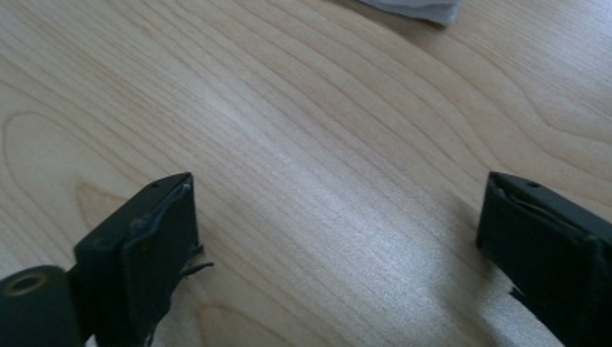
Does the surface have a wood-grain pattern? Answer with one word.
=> Yes
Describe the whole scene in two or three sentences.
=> The view looks down on a light brown surface with a curving wood grain and a soft sheen of light. Black gripper fingers come in at the lower left and lower right, with nothing between them. At the top, a pale grey or white item is partly cut off by the edge of the photo.
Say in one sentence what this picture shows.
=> Two dark gripper fingers are held open over a light wood-grain surface, with part of a pale grey object at the top edge.
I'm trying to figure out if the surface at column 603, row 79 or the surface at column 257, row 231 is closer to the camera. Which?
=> The surface at column 257, row 231
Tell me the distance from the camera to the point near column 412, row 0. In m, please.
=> 0.127 m
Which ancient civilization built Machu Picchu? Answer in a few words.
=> The Inca
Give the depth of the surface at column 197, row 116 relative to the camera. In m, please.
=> 0.120 m
